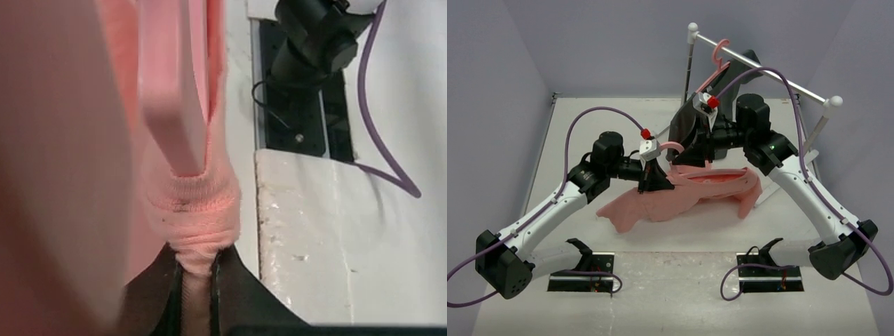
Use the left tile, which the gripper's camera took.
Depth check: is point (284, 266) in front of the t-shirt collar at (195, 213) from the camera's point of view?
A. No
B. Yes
A.
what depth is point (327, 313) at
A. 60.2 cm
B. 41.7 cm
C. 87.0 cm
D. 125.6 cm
B.
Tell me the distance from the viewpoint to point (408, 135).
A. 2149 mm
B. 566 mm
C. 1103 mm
B.
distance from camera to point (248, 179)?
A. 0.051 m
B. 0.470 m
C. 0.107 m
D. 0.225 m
B.
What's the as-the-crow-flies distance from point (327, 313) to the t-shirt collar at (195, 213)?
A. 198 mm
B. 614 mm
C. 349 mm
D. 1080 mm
C.
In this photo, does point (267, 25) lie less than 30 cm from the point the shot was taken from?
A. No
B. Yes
A.
